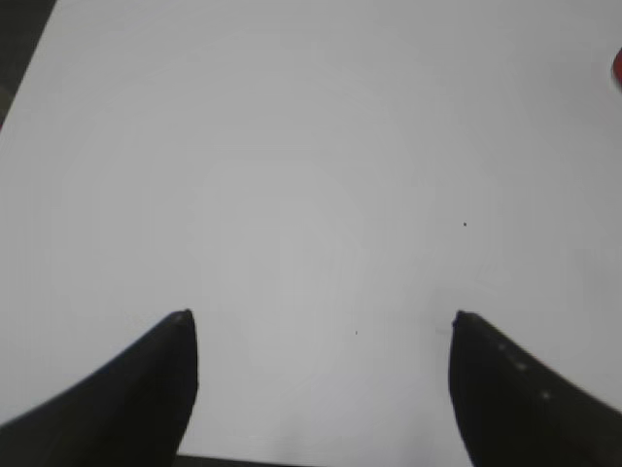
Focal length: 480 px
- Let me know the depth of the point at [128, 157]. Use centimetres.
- 38.0 centimetres.
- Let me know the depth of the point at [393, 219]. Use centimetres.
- 35.0 centimetres.
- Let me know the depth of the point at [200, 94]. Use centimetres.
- 40.3 centimetres.
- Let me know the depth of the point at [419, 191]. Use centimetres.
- 35.9 centimetres.
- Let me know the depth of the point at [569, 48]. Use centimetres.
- 41.0 centimetres.
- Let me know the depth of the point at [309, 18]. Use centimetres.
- 43.4 centimetres.
